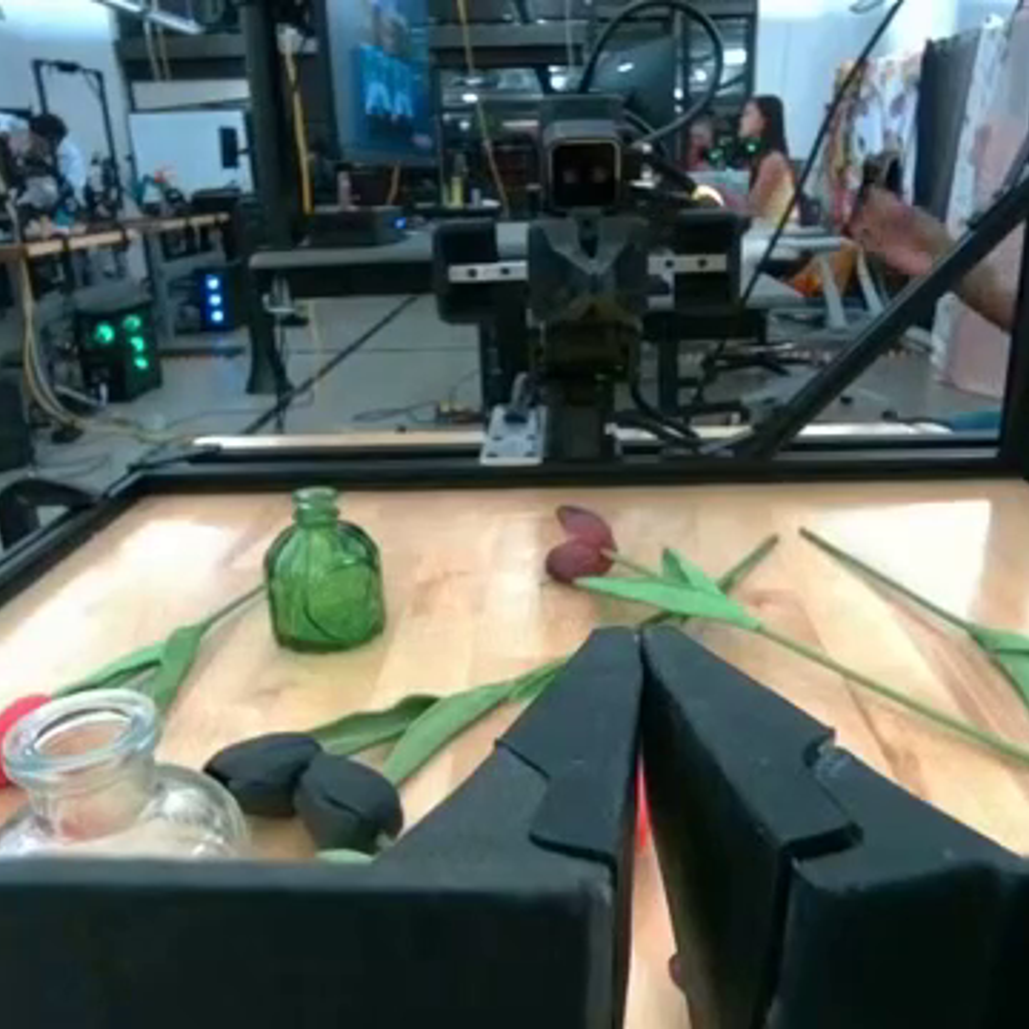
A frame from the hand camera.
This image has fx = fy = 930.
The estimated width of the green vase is 6.0 centimeters.
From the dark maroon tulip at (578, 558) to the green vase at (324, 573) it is 15.6 centimeters.
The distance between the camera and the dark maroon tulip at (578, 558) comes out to 56.9 centimeters.
